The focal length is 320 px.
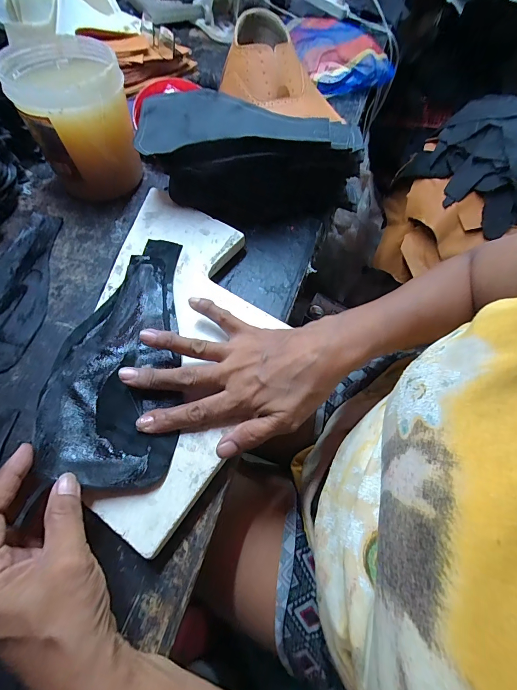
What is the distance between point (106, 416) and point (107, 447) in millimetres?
25

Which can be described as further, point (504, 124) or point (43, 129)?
point (504, 124)

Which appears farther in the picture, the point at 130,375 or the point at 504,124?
the point at 504,124

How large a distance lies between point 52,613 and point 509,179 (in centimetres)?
103.0

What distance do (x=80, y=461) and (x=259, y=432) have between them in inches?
5.24

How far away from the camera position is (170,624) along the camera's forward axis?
222 mm

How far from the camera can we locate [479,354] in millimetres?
162

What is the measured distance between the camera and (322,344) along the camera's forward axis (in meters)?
0.259

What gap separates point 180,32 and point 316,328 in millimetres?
772

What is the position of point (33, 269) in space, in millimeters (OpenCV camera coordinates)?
(-255, -85, 373)

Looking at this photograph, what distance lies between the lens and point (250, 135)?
348 millimetres

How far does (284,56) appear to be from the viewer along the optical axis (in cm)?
51.1

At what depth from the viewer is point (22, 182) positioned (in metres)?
0.446

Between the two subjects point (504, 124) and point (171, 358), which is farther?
point (504, 124)

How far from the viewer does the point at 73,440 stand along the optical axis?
248mm

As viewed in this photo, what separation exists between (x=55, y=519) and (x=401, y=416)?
21.8 centimetres

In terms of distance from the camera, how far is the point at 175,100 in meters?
0.384

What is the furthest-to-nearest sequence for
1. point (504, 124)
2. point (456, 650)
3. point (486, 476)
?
point (504, 124) → point (486, 476) → point (456, 650)

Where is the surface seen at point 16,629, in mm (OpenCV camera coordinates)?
(-122, 144, 162)

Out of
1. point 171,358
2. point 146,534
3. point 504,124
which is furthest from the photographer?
point 504,124

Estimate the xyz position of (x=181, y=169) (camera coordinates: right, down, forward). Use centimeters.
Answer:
(-8.3, -19.1, 36.0)

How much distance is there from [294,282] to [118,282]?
192mm

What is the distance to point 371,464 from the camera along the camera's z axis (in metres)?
0.227
